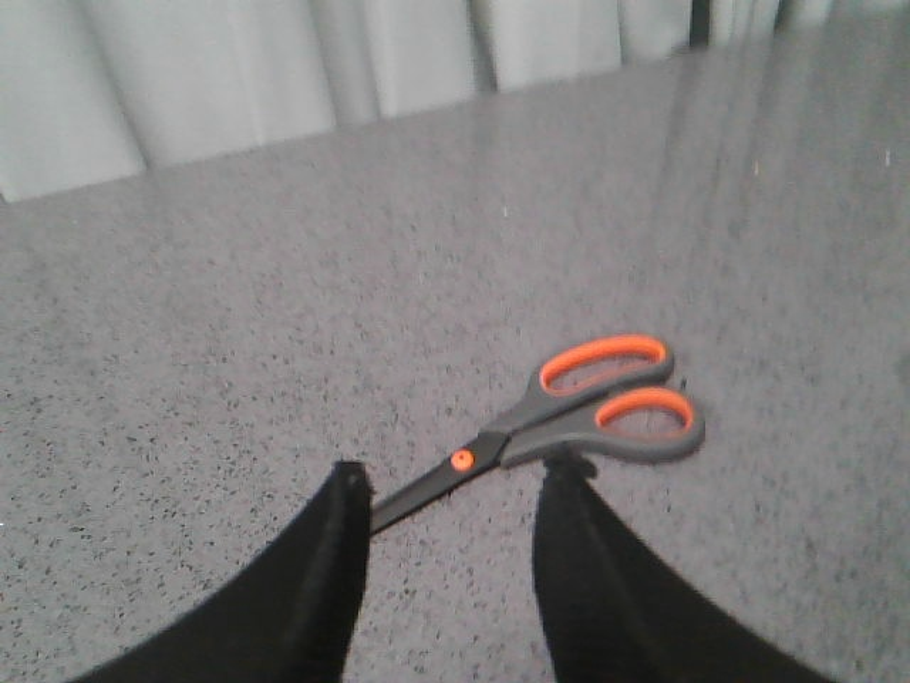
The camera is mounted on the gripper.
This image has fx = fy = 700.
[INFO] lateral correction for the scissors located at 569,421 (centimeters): right: 6
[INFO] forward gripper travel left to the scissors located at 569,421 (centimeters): 19
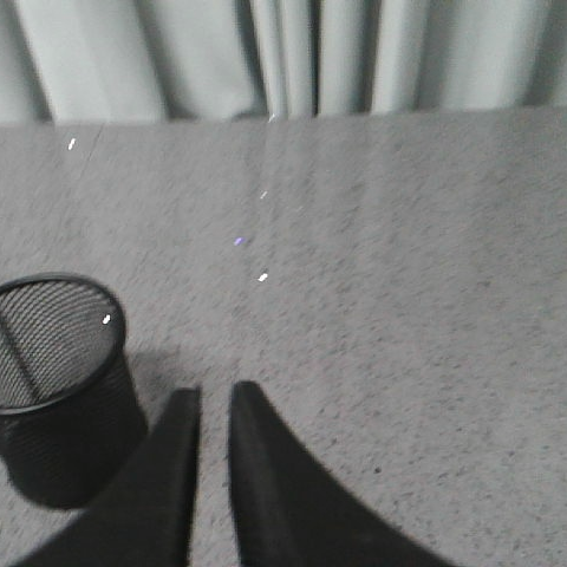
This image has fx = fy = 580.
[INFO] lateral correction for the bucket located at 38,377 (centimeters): left: 11
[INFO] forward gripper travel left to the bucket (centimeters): 21
